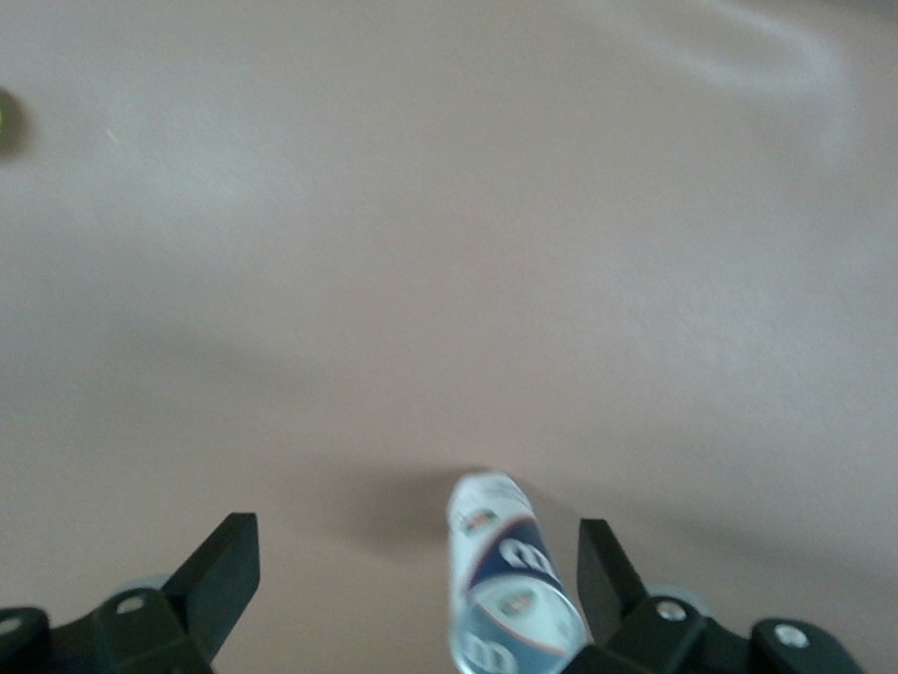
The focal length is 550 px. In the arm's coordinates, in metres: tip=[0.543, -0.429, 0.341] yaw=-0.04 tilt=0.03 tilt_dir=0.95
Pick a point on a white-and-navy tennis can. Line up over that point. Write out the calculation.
White-and-navy tennis can: pixel (515, 624)
Going straight down, the gripper lands at: (436, 388)
Error right in the image ~ 0.046 m
Error up in the image ~ -0.107 m
Image right, in the arm's axes = (cos(yaw), sin(yaw)) = (cos(-0.04), sin(-0.04)) = (0.999, -0.040)
Image up, in the arm's axes = (-sin(yaw), cos(yaw)) = (0.040, 0.999)
Move = error right * image right + error up * image up = 0.046 * (0.999, -0.040) + (-0.107) * (0.040, 0.999) = (0.042, -0.109) m
New position = tip + move = (0.543, -0.429) + (0.042, -0.109) = (0.585, -0.538) m
Length of the move = sqrt(0.042**2 + (-0.109)**2) = 0.117 m
Already lined up (within 0.02 m)? 0.117 >= 0.02, so no
